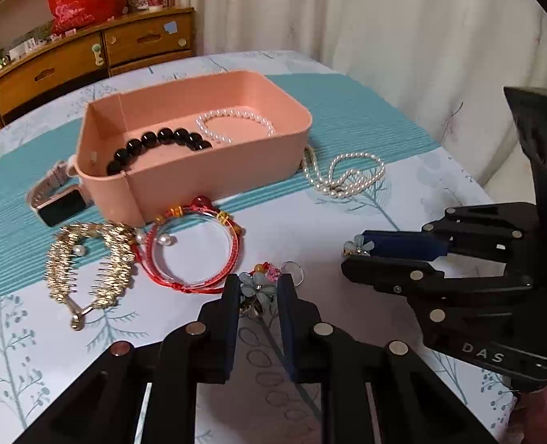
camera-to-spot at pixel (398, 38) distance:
0.267 m
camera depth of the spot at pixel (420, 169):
0.243 m
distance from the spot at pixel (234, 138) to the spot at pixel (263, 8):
0.540 m
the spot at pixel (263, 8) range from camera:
0.467 m
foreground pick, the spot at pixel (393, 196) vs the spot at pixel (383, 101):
The spot at pixel (393, 196)
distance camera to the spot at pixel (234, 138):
0.219 m
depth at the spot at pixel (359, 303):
0.143 m
